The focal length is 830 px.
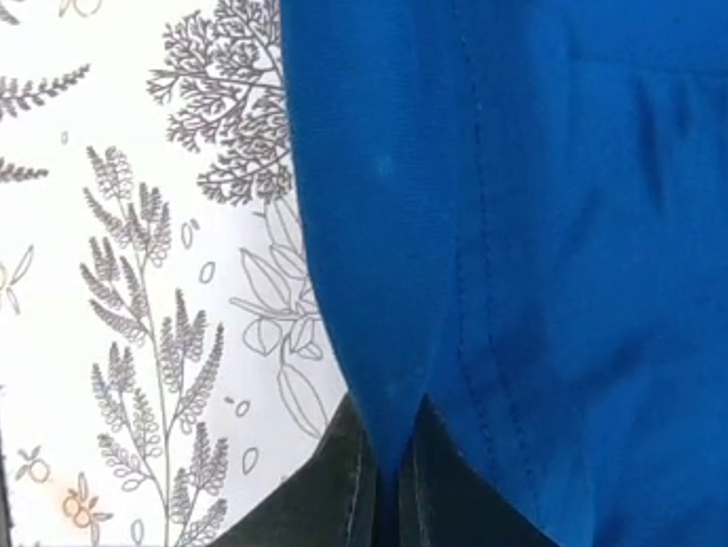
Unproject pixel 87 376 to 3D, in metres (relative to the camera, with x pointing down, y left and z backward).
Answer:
(0.026, 0.070, -0.213)

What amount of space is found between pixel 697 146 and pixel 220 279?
0.114 metres

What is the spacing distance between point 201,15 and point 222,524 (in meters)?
0.125

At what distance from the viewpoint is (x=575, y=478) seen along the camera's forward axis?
0.578 feet

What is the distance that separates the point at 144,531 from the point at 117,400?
0.035 m

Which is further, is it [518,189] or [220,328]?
[220,328]

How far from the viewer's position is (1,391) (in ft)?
0.715

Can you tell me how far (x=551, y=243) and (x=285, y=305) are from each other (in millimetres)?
65

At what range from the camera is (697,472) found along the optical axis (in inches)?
6.99

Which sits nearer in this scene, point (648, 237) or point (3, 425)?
point (648, 237)

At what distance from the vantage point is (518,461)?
169 millimetres

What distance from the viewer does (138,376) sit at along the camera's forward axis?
0.691 ft

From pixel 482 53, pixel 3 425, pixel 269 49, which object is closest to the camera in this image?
pixel 482 53

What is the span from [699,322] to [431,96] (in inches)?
3.00

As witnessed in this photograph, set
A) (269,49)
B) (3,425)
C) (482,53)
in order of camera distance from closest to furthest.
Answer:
(482,53) → (269,49) → (3,425)

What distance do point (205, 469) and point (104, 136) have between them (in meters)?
0.086

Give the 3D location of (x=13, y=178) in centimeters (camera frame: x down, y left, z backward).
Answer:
(-2.4, 8.8, -21.3)

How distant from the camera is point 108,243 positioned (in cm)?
20.9

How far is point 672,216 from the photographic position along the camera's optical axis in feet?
0.577

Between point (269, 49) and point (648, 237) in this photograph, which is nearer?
point (648, 237)

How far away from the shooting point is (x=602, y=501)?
0.180 metres

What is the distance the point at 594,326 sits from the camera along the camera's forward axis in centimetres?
17.9

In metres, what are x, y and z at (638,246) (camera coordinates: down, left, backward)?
(-0.006, -0.059, -0.177)
